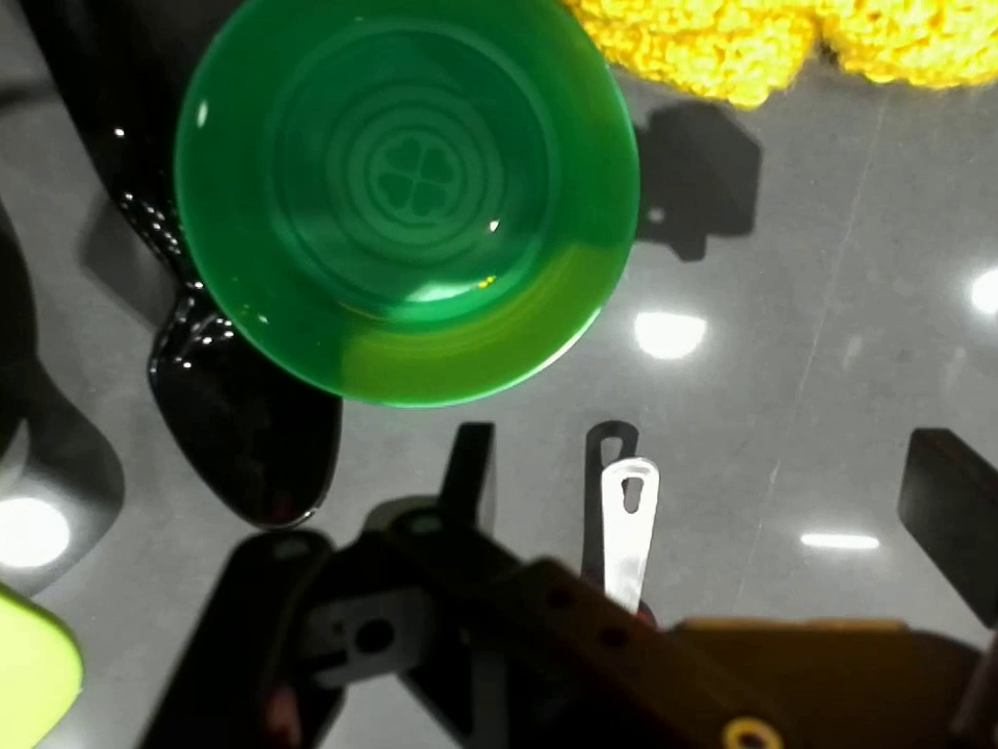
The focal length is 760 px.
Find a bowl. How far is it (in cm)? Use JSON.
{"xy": [408, 175], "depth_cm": 23.6}
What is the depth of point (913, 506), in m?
0.157
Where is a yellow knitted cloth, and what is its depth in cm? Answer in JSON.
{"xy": [726, 48], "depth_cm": 22.5}
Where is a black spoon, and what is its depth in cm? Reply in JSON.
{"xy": [255, 422], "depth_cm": 23.0}
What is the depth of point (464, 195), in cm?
24.1
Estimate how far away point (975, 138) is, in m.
0.276
